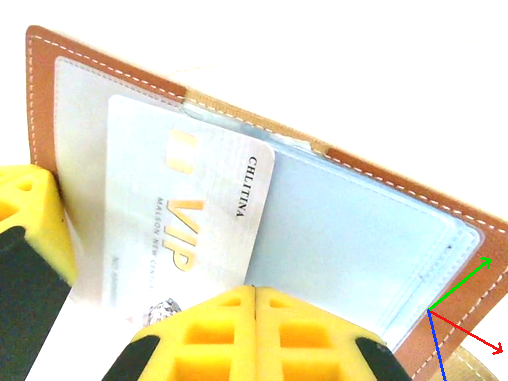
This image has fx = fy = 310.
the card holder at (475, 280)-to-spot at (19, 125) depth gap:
1.2 inches
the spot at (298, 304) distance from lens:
3.1 inches
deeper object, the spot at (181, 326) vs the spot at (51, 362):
The spot at (51, 362)
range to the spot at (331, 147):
3.5 inches
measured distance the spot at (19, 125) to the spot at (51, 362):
5.2 inches
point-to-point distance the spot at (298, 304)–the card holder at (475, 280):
2.1 inches
